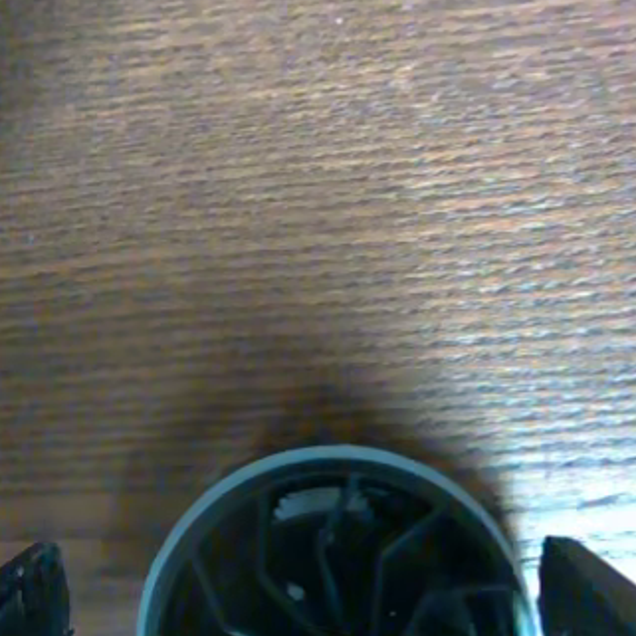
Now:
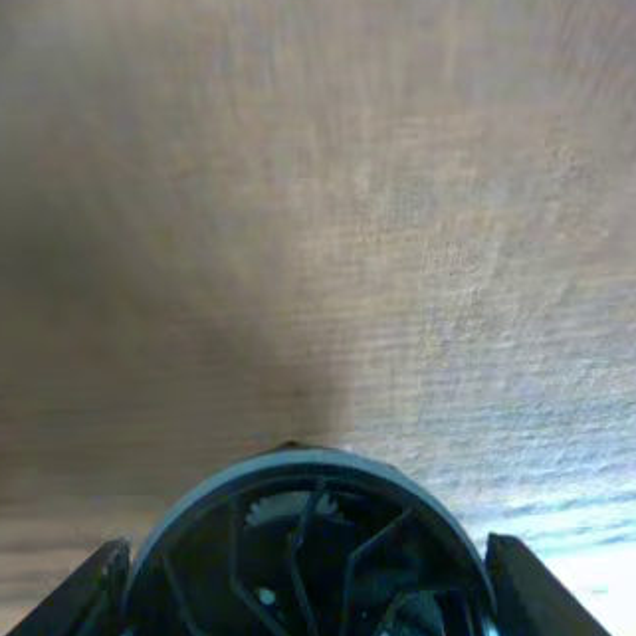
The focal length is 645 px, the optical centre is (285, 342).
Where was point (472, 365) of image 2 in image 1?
[539, 319]
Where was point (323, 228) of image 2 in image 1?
[352, 145]
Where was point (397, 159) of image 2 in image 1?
[445, 60]
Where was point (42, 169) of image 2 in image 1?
[3, 70]
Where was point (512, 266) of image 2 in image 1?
[590, 195]
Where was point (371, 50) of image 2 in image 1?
out of view
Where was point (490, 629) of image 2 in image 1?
on the gripper
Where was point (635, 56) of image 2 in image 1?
out of view
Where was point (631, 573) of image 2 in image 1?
out of view
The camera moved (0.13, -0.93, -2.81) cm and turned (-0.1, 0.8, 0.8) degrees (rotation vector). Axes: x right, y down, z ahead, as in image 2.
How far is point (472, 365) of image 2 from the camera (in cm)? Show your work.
Same point in image 1: (539, 319)
Lens distortion: small
With the camera's turn undone = (539, 319) rotated by (0.1, -0.8, -0.8) degrees = (528, 315)
Disparity in x = 528 - 472 = 56 px
Pixels from centre = 528 - 285 = 243 px
Depth = (focal length * move right - pixels from centre * move ahead) / disparity = (645 * 0.13 - 243 * (-2.81)) / 56 = (83.85 - (-682.83)) / 56 = 766.68 / 56 = 13.7 cm
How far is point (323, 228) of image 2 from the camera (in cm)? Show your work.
Same point in image 1: (352, 145)
Lens distortion: small
With the camera's turn undone = (352, 145) rotated by (0.1, -0.8, -0.8) degrees = (340, 143)
Disparity in y = 143 - 228 = -85 px
Pixels from centre = 143 - 342 = -199 px
Depth = (focal length * move down - pixels from centre * move ahead) / disparity = (645 * (-0.93) - (-199) * (-2.81)) / (-85) = (-599.85 - 559.19) / (-85) = -1159.04 / (-85) = 13.6 cm
